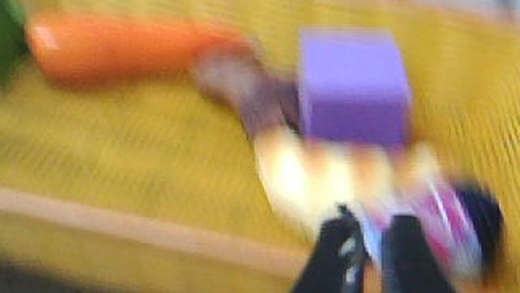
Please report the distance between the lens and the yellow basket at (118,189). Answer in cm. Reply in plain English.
The range from the camera to the yellow basket at (118,189) is 43.3 cm.
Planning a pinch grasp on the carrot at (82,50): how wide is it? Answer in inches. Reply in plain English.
The width across the carrot at (82,50) works out to 1.5 in.
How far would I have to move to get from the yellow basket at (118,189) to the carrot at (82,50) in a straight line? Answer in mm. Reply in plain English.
The yellow basket at (118,189) and the carrot at (82,50) sit about 110 mm from each other.
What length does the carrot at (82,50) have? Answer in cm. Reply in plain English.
The physical length of the carrot at (82,50) comes to roughly 13.7 cm.
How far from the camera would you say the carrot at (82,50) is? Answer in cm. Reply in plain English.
In this image, the depth of the carrot at (82,50) is roughly 50.0 cm.
